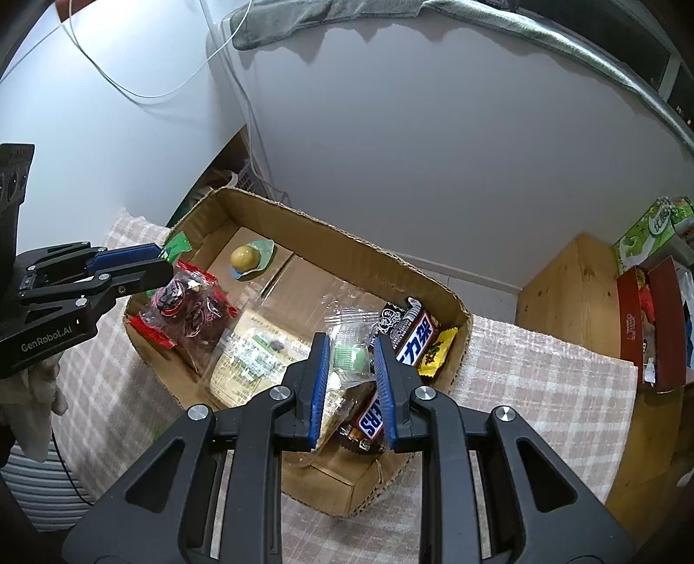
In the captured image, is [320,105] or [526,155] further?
[320,105]

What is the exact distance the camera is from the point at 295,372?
91 millimetres

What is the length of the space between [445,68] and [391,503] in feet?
1.95

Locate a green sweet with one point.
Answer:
(349, 347)

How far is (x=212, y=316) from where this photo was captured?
0.655ft

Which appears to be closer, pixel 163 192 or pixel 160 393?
pixel 160 393

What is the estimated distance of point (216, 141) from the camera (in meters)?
0.54

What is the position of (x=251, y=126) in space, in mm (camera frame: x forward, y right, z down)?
(614, -262, -403)

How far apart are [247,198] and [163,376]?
16.9 cm

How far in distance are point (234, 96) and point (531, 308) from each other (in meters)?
1.07

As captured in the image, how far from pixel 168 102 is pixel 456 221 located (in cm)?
76.8

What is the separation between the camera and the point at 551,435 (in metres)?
0.16

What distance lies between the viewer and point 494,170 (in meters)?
0.50

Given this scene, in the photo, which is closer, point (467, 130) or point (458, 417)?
point (458, 417)

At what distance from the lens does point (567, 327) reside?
19.15 inches

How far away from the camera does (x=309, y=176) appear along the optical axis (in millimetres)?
745

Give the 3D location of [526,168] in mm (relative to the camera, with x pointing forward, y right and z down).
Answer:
(453, 385, -228)

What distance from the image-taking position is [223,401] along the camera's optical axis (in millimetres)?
171
